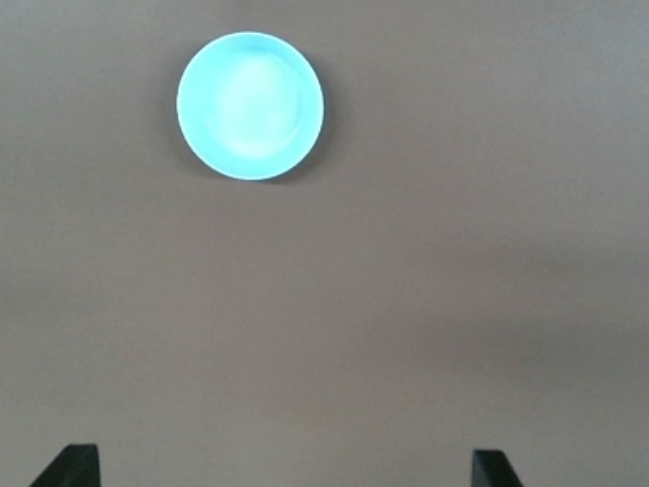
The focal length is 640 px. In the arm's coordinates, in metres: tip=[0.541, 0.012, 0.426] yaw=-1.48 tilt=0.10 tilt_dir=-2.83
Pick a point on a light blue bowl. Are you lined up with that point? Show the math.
Light blue bowl: pixel (250, 103)
Where the gripper would land: (305, 199)
Error right in the image: about -0.047 m
Error up in the image: about 0.088 m
Image right, in the arm's axes = (cos(yaw), sin(yaw)) = (cos(-1.48), sin(-1.48)) = (0.091, -0.996)
Image up, in the arm's axes = (-sin(yaw), cos(yaw)) = (0.996, 0.091)
Move = error right * image right + error up * image up = -0.047 * (0.091, -0.996) + 0.088 * (0.996, 0.091) = (0.083, 0.055) m
New position = tip + move = (0.541, 0.012) + (0.083, 0.055) = (0.624, 0.067) m
Length of the move = sqrt(0.083^2 + 0.055^2) = 0.100 m
Lined up (within 0.02 m)? 0.100 >= 0.02, so no
